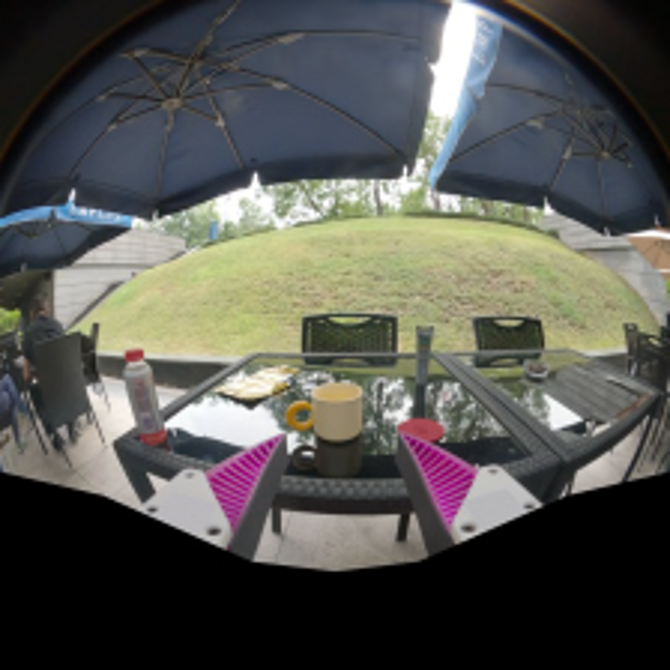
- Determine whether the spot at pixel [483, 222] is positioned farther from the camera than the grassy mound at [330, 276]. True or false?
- true
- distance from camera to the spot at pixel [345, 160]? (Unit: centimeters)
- approximately 171.6 centimeters
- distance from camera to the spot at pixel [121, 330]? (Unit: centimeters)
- approximately 409.8 centimeters
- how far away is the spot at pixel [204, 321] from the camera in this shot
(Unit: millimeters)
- approximately 3858 millimeters
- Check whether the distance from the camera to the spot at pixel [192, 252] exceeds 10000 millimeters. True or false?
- false
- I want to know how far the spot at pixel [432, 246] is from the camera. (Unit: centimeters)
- approximately 463.3 centimeters
